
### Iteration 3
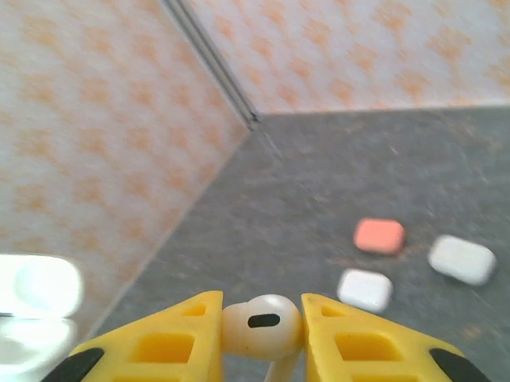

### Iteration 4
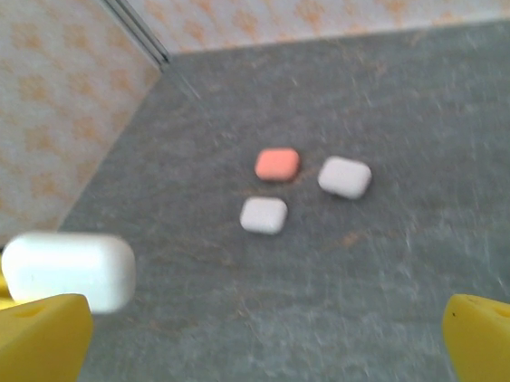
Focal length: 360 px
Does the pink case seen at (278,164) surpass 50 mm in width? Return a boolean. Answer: true
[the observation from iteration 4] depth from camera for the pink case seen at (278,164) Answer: Approximately 473 mm.
